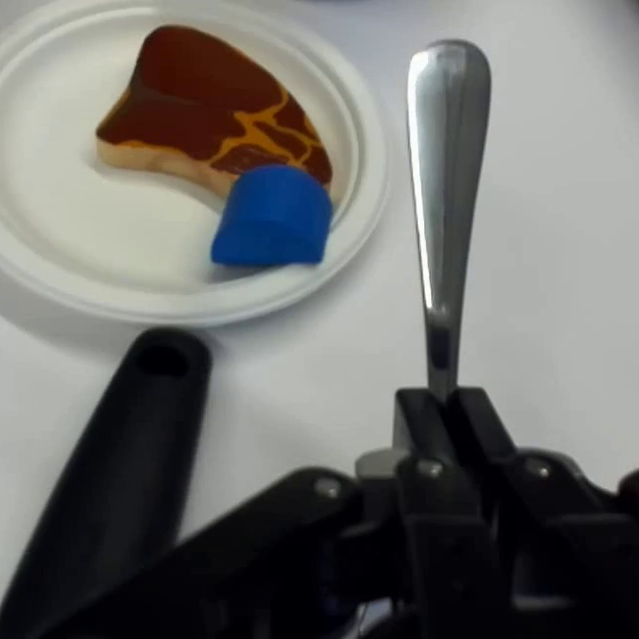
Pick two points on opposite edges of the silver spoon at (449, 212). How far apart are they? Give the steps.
True size ≈ 8.0 cm
Edge pixels: (449, 39), (449, 393)
Apparent size = 393 - 39 = 354 px
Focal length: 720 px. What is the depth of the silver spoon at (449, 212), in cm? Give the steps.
Distance from the camera = focal length × true size / apparent size = 720 × 8.0 / 354 = 16.3 cm
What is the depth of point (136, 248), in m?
0.242
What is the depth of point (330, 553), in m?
0.118
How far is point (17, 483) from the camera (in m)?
0.201
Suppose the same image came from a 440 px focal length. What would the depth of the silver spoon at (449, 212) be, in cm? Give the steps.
Distance from the camera = focal length × true size / apparent size = 440 × 8.0 / 354 = 9.9 cm
